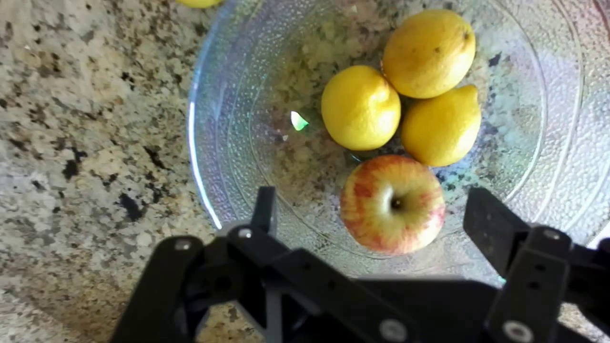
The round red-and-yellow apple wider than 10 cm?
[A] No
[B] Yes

[A]

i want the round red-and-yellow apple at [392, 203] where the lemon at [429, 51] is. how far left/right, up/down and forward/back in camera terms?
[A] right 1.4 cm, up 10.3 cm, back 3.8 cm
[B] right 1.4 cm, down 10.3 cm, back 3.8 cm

[A]

